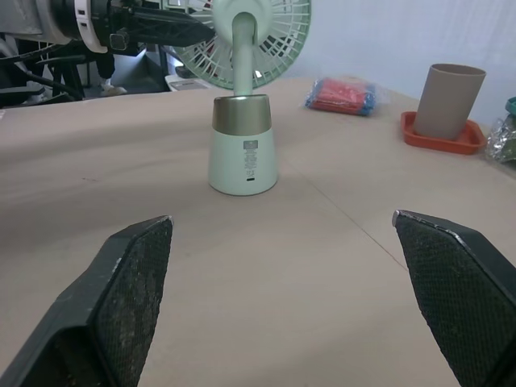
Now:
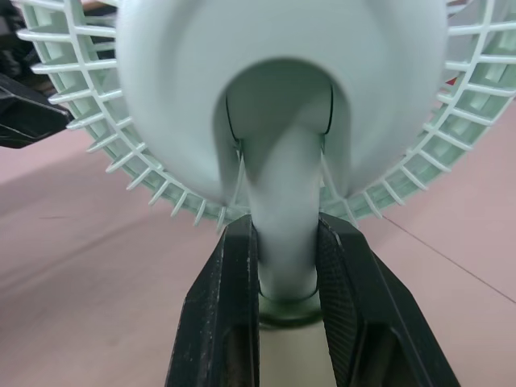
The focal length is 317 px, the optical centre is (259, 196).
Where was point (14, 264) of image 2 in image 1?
[49, 203]
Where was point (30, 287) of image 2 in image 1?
[59, 221]
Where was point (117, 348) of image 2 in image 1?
hidden
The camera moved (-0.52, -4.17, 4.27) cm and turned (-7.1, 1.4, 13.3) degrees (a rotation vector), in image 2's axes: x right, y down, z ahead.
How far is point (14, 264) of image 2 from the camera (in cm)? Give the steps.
Same point in image 1: (49, 203)
Lens distortion: small
With the camera's turn undone = (49, 203) rotated by (7.1, -1.4, -13.3) degrees = (42, 214)
Shift in y = 214 - 264 = -50 px
Pixels from centre = 214 - 196 = 18 px
Depth = (focal length · move down - pixels from centre · move ahead) / shift = (317 · (-4.17) - 18 · 4.27) / (-50) = (-1321.89 - 76.86) / (-50) = -1398.75 / (-50) = 28.0 cm
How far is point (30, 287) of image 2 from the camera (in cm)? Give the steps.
Same point in image 1: (59, 221)
Lens distortion: small
With the camera's turn undone = (59, 221) rotated by (7.1, -1.4, -13.3) degrees = (57, 229)
Shift in y = 229 - 287 = -58 px
Pixels from centre = 229 - 196 = 33 px
Depth = (focal length · move down - pixels from centre · move ahead) / shift = (317 · (-4.17) - 33 · 4.27) / (-58) = (-1321.89 - 140.91) / (-58) = -1462.8 / (-58) = 25.2 cm
